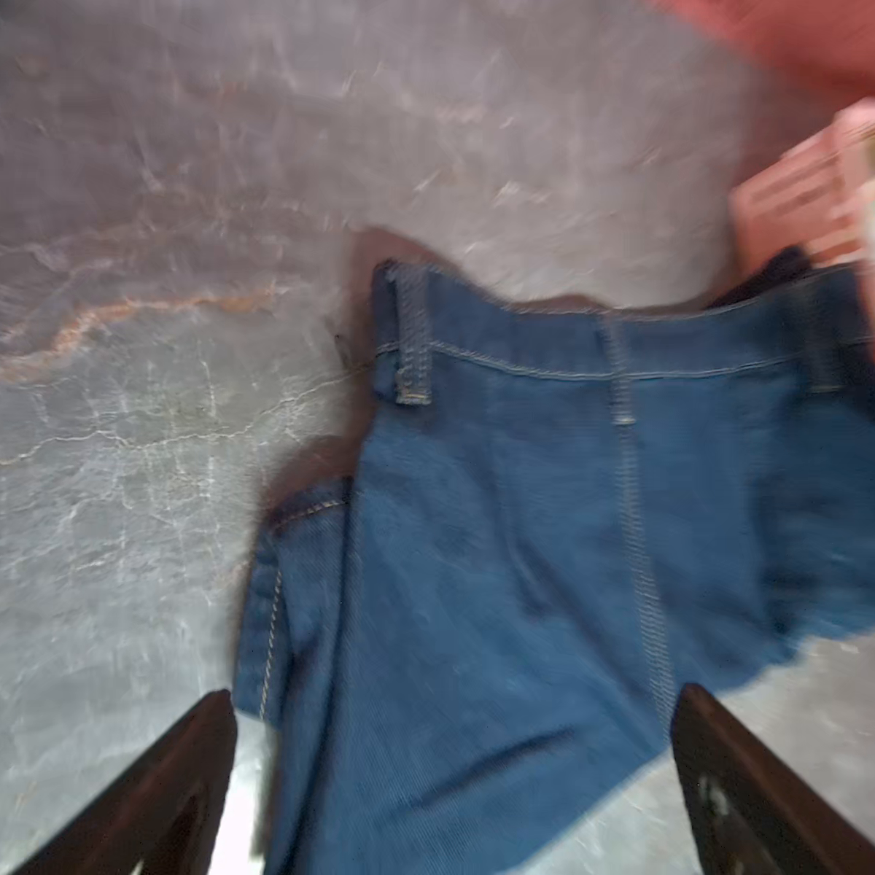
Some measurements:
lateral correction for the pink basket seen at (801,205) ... right
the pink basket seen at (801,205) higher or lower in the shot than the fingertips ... higher
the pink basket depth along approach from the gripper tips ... 29.7 centimeters
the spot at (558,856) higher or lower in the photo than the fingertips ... lower
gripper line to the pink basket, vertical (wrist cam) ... up: 6.7 centimeters
